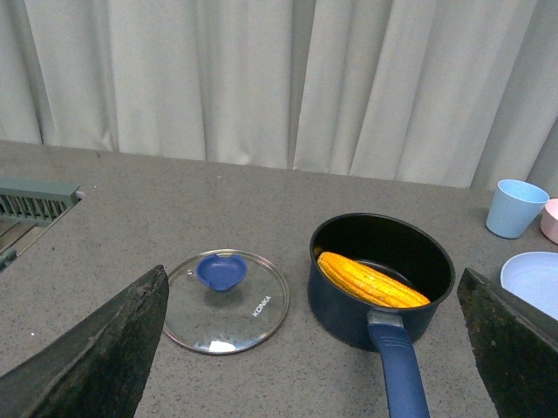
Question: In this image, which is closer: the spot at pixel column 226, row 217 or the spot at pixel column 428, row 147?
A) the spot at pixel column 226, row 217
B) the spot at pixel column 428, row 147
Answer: A

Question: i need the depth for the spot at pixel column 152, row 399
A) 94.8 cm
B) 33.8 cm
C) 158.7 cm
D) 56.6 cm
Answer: B

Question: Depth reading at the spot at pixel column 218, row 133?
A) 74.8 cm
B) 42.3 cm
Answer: A

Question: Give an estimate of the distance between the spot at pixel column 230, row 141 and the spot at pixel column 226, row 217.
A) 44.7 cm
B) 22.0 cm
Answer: B

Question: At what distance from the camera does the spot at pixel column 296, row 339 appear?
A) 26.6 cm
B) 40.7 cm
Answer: B

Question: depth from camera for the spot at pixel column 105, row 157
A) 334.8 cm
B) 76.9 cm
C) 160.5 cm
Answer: B

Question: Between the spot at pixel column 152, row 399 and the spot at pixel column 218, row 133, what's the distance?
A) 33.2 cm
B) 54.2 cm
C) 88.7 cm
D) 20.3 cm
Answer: B

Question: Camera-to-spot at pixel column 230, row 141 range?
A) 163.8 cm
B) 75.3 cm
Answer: B

